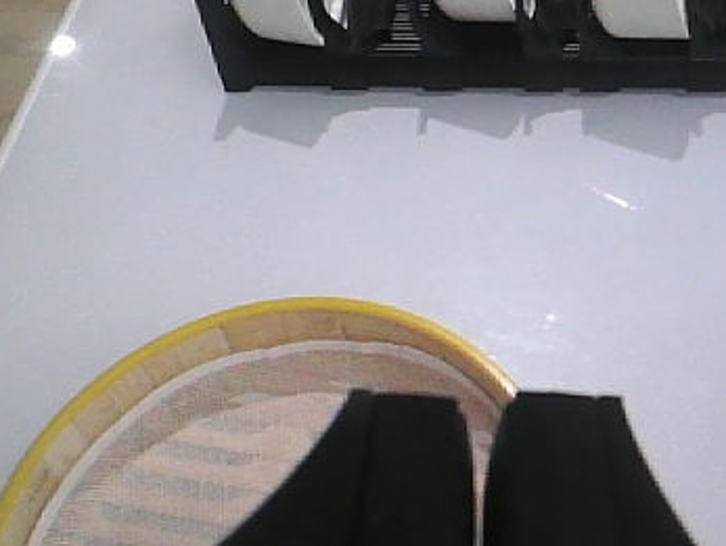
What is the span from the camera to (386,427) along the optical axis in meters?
0.107

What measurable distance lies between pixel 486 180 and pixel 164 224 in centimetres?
17.8

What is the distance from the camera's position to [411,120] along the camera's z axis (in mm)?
604

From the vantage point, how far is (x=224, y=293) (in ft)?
1.780

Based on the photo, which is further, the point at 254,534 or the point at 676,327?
the point at 676,327

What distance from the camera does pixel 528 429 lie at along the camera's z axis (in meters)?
0.106

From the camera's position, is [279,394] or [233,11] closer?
[279,394]

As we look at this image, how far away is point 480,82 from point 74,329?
265 mm

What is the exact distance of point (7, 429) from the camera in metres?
0.512

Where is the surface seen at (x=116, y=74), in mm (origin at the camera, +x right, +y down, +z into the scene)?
(-154, -126, 667)

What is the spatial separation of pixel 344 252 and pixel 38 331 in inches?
6.21

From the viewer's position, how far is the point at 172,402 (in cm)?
46.4

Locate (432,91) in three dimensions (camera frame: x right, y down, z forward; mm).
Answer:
(42, -110, 616)

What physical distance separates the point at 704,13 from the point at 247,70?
276mm

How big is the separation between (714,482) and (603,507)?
0.373 m

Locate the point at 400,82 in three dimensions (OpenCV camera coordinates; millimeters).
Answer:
(23, -115, 618)

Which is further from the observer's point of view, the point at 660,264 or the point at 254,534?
the point at 660,264

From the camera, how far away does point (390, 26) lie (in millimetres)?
633

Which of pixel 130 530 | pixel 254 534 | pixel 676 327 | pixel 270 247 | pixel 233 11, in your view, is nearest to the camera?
pixel 254 534

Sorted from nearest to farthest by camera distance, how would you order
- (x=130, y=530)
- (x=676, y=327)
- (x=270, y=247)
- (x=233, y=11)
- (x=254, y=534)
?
1. (x=254, y=534)
2. (x=130, y=530)
3. (x=676, y=327)
4. (x=270, y=247)
5. (x=233, y=11)

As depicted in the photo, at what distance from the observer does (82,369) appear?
527 mm

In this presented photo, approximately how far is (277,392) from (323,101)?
222mm

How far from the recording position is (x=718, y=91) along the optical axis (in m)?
0.579
